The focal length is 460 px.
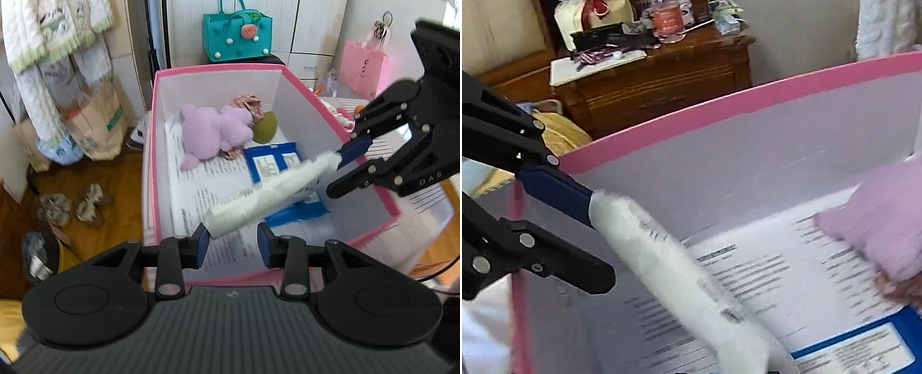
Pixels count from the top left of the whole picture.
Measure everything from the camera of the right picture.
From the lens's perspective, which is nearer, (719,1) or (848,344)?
(848,344)

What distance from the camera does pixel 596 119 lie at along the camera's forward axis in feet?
3.317

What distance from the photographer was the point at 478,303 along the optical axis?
60.7 cm

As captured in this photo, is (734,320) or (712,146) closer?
(734,320)

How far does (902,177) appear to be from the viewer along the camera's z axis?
10.10 inches

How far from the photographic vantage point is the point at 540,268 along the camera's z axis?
178mm

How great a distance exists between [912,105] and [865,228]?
0.111 meters

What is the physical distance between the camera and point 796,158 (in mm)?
295

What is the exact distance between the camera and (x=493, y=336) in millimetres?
556

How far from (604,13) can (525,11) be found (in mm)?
201

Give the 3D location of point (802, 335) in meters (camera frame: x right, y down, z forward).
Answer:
(0.063, 0.083, 0.246)

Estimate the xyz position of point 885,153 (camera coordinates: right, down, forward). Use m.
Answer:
(0.141, -0.029, 0.318)

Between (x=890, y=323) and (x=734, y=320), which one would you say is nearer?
(x=734, y=320)

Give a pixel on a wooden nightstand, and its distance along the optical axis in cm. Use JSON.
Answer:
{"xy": [654, 83], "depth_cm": 98.3}

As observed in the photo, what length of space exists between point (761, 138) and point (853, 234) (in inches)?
3.15

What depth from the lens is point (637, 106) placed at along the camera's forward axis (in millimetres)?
1009

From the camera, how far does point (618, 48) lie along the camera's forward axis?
38.22 inches

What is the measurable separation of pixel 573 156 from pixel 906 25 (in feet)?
2.506
